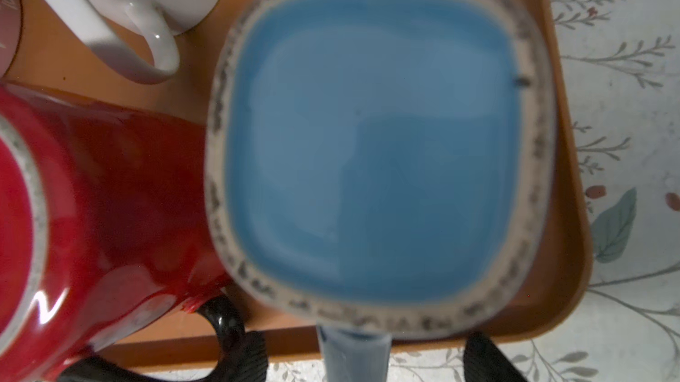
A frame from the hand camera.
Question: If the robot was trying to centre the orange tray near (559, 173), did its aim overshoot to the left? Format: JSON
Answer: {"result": "yes"}

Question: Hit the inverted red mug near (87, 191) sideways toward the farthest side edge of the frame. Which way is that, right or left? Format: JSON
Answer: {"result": "right"}

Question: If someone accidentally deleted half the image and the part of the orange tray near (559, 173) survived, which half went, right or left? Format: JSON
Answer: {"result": "left"}

